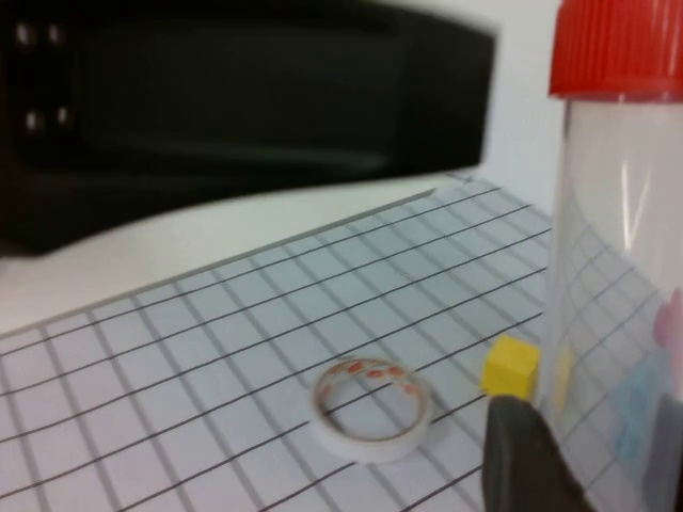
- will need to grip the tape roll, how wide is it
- About 87 mm
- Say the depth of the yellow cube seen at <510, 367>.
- About 480 mm
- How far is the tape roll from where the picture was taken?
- About 447 mm
